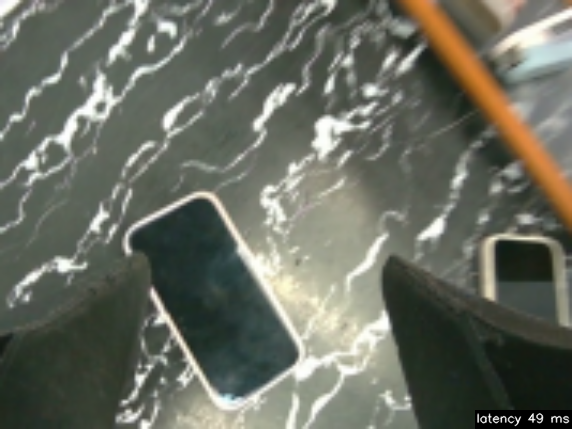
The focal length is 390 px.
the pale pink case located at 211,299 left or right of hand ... Left.
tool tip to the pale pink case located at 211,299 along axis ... 5.6 centimeters.
